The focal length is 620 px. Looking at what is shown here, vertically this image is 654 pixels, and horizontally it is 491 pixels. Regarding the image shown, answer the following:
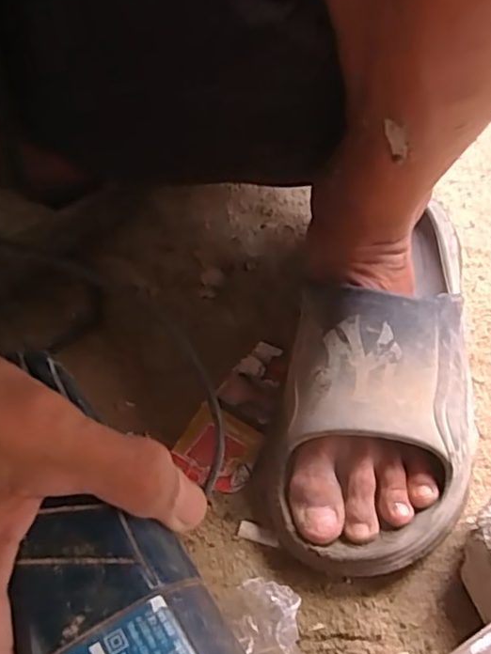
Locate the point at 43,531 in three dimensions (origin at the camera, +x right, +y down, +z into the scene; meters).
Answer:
(-0.062, 0.063, 0.181)

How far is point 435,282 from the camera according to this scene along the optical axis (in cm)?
44.9

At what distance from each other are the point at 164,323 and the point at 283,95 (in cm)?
22.9

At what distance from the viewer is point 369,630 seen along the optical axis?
32.7 centimetres

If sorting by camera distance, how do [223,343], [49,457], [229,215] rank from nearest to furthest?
[49,457] < [223,343] < [229,215]

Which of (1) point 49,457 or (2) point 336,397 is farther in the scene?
(2) point 336,397

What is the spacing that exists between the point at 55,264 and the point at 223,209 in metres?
0.162

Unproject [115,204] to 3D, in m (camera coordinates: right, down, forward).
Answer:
(-0.109, -0.097, 0.539)

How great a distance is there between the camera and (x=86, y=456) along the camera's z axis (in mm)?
177

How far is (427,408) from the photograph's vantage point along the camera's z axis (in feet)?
1.182

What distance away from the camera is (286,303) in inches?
19.63

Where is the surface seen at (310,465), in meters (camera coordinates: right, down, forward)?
(0.038, 0.082, 0.353)

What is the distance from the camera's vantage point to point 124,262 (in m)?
0.527

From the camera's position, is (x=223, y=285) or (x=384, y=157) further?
(x=223, y=285)

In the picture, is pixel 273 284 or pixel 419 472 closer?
pixel 419 472

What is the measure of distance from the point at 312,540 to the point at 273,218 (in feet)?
1.018

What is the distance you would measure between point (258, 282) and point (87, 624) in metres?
0.375

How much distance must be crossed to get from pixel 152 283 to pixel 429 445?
273 millimetres

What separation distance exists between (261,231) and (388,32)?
1.089 feet

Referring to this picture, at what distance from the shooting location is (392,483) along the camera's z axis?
353 millimetres

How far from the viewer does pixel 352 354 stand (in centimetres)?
36.0

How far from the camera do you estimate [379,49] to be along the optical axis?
23.6 centimetres

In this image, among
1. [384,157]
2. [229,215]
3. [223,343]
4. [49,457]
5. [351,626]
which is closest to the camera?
[49,457]
